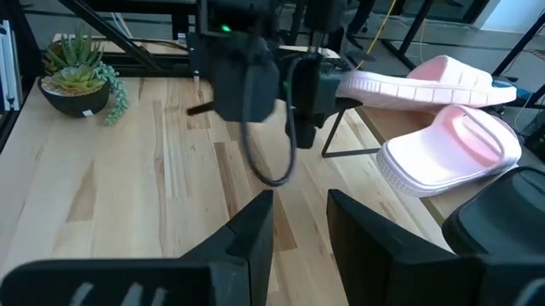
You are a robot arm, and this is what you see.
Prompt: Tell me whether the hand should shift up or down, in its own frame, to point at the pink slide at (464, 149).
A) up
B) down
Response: B) down

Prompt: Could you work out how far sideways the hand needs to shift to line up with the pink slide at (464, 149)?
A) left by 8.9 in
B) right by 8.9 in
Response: B) right by 8.9 in

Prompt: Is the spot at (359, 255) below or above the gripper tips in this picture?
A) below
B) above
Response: A) below

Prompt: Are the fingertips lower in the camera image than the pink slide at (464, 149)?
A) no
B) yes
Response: B) yes

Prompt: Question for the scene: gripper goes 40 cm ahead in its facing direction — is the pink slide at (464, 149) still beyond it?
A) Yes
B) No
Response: B) No

